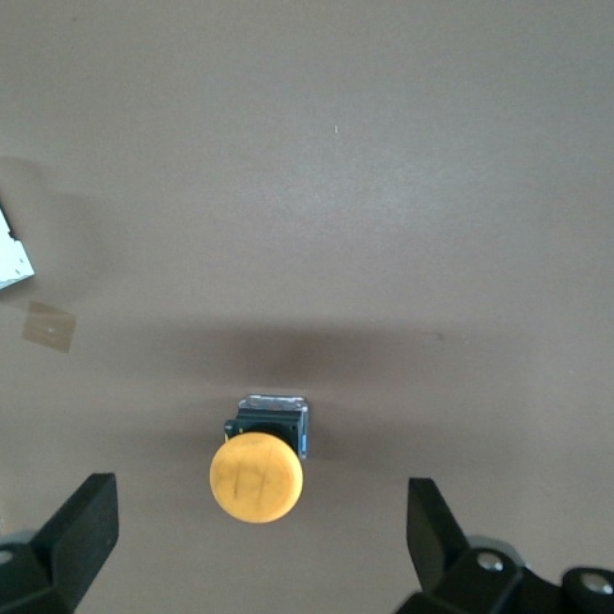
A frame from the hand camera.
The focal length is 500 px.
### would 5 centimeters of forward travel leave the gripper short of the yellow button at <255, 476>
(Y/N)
N

